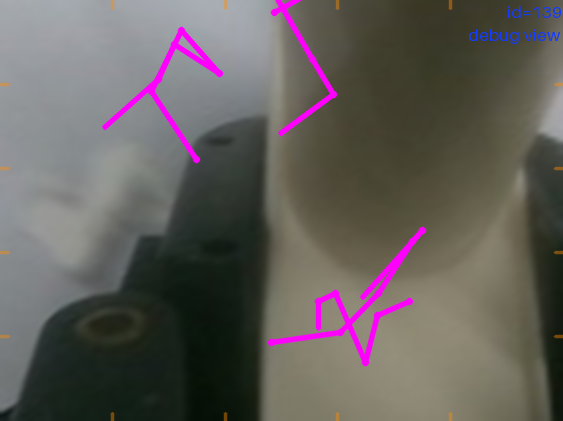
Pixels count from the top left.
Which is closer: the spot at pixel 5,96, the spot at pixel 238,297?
The spot at pixel 238,297
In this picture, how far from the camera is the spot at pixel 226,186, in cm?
9.3 centimeters
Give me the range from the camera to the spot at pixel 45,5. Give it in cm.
17.7 centimeters
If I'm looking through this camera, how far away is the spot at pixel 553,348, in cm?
8.3 centimeters
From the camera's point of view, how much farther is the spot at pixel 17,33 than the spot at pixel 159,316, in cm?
9.7 centimeters
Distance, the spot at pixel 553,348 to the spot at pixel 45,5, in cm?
13.3 centimeters
